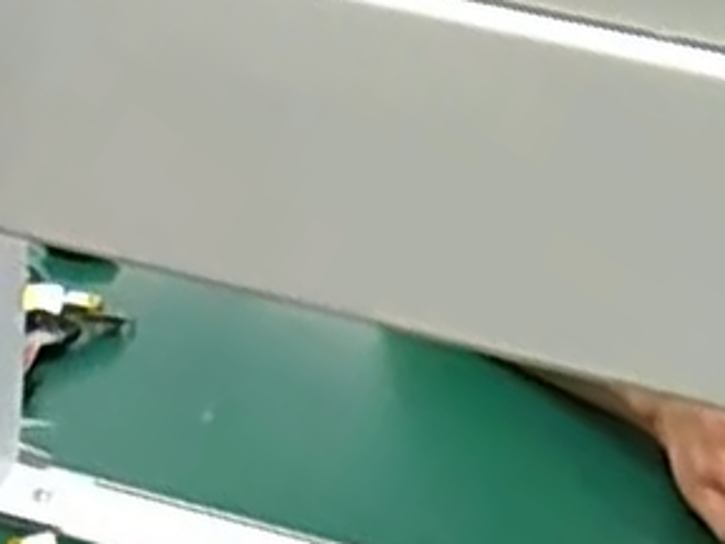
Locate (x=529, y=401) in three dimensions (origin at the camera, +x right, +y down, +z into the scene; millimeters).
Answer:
(91, 71, 876)

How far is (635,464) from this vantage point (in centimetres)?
83.6

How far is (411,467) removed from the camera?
0.84 metres

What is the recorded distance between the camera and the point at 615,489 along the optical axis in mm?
829

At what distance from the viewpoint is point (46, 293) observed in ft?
2.94

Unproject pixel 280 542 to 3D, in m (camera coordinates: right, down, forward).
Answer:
(-0.037, 0.123, 0.739)

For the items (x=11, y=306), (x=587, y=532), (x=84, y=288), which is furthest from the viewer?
(x=84, y=288)

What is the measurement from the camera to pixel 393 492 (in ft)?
2.72

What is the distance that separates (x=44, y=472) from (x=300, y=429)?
148mm

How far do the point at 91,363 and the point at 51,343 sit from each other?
2.4 centimetres

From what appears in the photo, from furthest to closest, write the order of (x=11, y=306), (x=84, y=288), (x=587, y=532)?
(x=84, y=288) → (x=587, y=532) → (x=11, y=306)

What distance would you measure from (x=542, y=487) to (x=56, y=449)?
9.74 inches

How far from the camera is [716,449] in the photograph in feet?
2.50

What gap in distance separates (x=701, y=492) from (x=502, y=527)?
11.1 centimetres

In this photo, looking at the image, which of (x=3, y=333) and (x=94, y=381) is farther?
(x=94, y=381)

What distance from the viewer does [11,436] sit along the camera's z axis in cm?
75.3

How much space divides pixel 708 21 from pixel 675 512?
0.67 metres

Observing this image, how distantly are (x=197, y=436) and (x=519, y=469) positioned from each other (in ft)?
0.55

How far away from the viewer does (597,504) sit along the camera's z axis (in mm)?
825

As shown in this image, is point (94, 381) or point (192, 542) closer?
point (192, 542)

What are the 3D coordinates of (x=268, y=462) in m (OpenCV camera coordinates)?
(-0.049, 0.099, 0.842)

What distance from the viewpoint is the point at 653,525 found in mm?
812
